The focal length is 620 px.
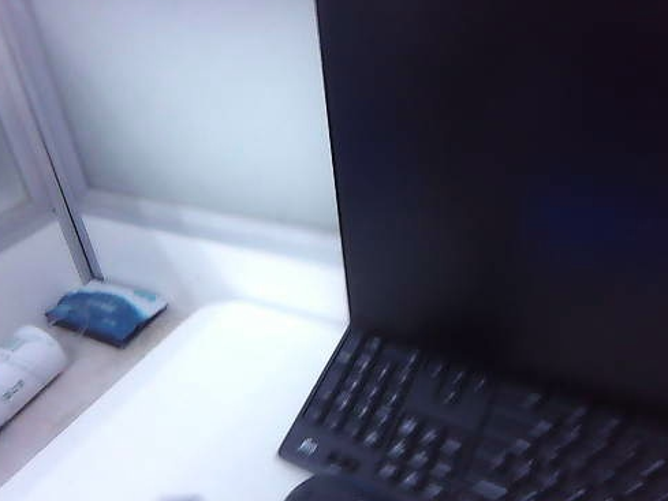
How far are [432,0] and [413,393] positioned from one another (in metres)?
0.303

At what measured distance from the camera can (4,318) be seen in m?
0.721

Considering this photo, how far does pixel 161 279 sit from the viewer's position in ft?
2.515

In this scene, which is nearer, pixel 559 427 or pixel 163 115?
pixel 559 427

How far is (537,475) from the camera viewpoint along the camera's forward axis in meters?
0.446

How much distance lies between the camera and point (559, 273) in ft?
1.391

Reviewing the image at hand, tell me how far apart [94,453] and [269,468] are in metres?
0.157

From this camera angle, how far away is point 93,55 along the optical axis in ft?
2.105

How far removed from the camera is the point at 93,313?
0.758m

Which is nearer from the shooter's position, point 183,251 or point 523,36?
point 523,36

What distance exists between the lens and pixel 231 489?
50.6 cm

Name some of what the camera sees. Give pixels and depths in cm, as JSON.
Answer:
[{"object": "black keyboard", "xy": [510, 453], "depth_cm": 46.0}]

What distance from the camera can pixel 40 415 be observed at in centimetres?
66.3

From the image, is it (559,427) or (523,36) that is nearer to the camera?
(523,36)

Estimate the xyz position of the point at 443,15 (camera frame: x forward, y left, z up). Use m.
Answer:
(0.368, -0.064, 0.138)

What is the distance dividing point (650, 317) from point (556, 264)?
68mm

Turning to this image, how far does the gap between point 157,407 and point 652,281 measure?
43.4cm

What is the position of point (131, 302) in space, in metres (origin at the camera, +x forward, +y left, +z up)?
(0.771, 0.250, -0.064)
